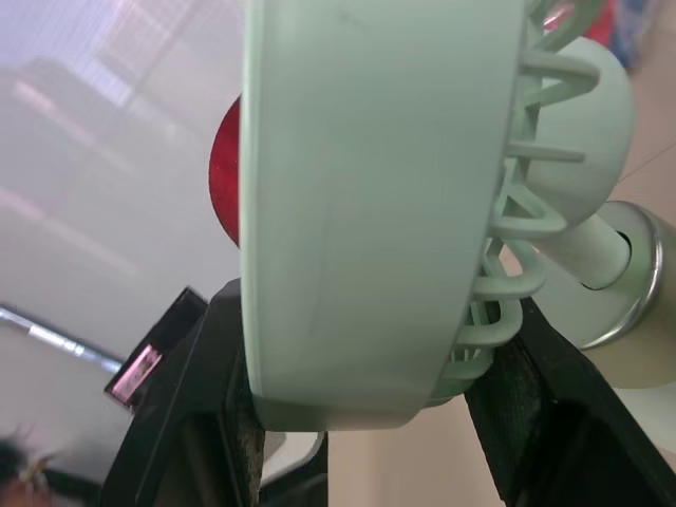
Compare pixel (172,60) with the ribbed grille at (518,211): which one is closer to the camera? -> the ribbed grille at (518,211)
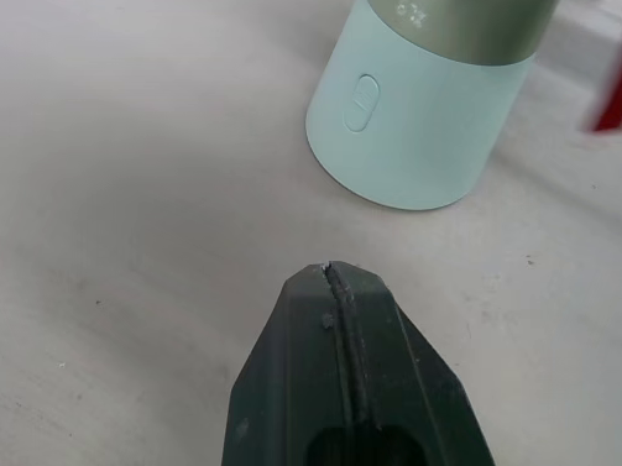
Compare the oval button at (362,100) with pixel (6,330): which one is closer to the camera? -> pixel (6,330)
